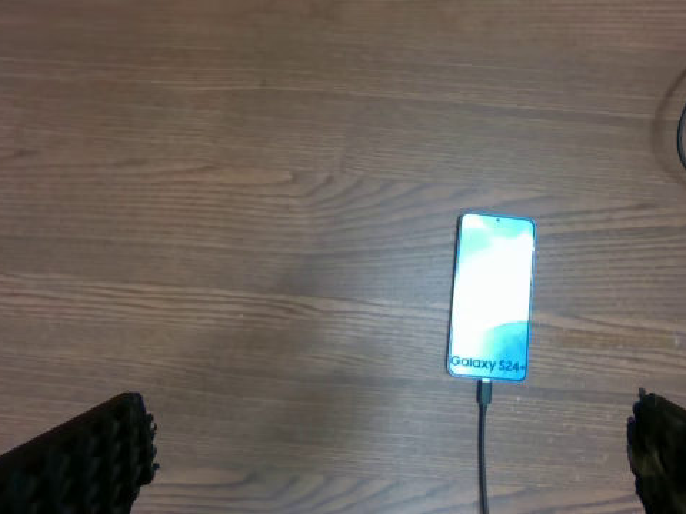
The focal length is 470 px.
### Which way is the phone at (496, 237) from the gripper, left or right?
Right

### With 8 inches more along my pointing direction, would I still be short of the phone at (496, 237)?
Yep

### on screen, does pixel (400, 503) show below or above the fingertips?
Below

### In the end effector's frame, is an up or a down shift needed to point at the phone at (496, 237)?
Down

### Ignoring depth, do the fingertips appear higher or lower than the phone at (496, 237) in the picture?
Lower

